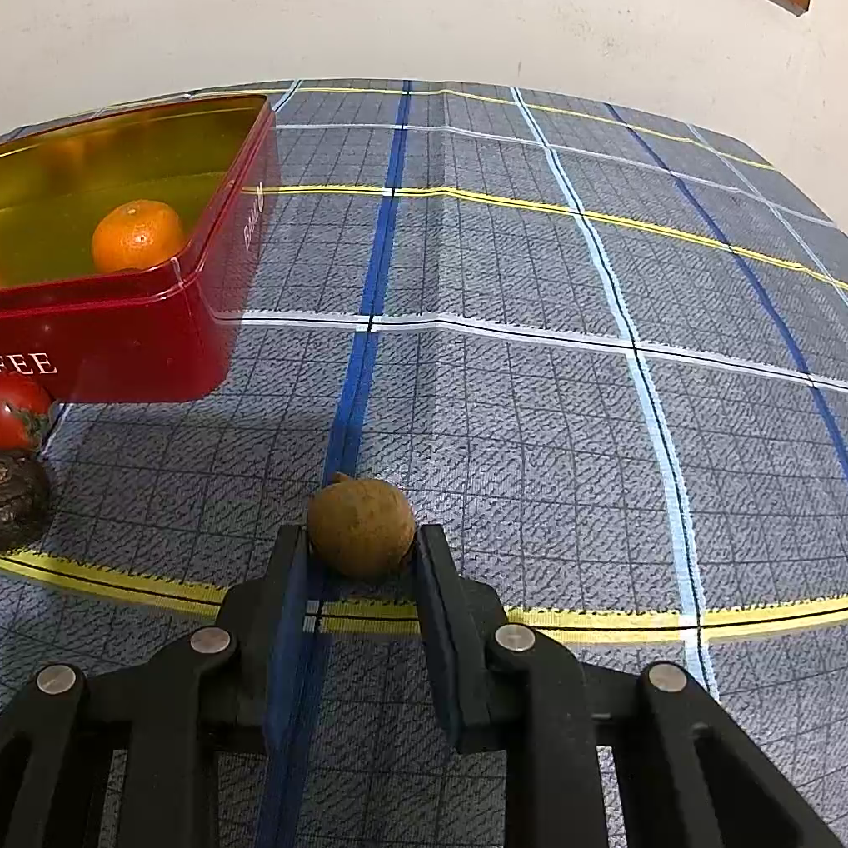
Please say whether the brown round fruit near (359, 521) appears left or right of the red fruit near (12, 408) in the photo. right
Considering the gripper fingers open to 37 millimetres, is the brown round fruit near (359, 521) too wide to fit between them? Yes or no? no
